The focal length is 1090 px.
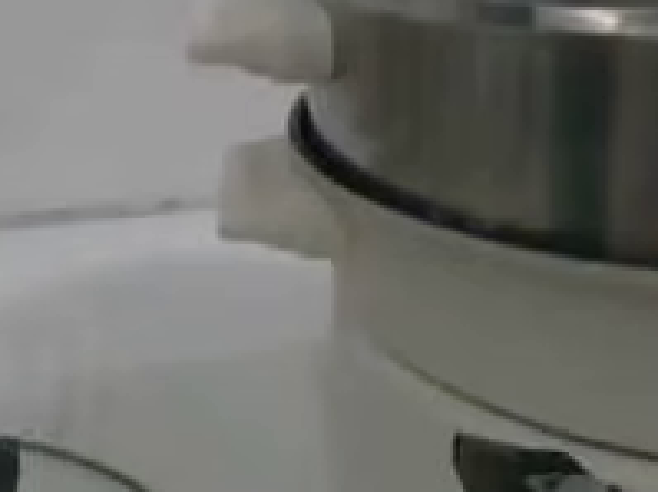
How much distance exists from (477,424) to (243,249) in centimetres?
34.8

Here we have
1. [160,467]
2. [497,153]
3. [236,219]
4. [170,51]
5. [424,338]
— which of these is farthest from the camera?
[170,51]

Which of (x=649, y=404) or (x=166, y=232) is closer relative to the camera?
(x=649, y=404)

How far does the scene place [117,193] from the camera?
71.4cm

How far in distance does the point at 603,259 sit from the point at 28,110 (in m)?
0.49

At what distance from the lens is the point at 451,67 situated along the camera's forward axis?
0.29 m

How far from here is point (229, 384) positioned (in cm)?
51.7

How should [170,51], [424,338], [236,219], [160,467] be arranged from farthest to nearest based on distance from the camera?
1. [170,51]
2. [160,467]
3. [236,219]
4. [424,338]

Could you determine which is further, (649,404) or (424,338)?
(424,338)

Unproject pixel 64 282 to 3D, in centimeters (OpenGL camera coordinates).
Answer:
(-15.7, -2.1, -62.7)

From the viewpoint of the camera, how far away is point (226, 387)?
0.51 meters

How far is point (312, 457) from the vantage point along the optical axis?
0.46m

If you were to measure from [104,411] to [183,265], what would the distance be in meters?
0.16

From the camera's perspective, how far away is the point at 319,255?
357mm

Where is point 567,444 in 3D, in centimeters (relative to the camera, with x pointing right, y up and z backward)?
(6.4, -5.4, -31.1)

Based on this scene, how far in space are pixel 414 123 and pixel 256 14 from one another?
0.226 feet

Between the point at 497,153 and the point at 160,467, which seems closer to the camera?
the point at 497,153

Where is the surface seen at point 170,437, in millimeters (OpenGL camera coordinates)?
(-71, -84, -477)

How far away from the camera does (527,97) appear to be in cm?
27.2

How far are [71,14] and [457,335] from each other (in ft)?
1.42

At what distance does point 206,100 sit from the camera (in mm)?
701

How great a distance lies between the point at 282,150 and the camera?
0.39m

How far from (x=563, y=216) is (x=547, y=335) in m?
0.04
